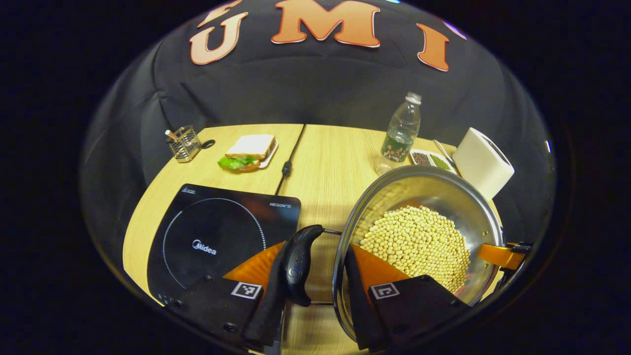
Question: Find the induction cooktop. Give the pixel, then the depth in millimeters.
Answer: 217,236, 179mm

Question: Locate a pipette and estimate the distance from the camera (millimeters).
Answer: This photo doesn't show any pipette.

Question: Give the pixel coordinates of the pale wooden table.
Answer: 325,162

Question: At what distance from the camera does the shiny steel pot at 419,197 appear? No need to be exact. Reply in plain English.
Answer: In this image, the depth of the shiny steel pot at 419,197 is roughly 193mm.

